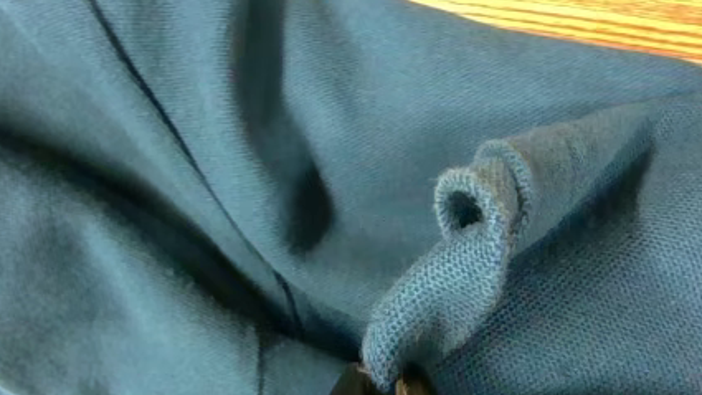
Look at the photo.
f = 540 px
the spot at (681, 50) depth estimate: 14 centimeters
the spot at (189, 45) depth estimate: 15 centimeters
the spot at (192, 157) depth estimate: 16 centimeters
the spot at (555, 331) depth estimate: 12 centimeters
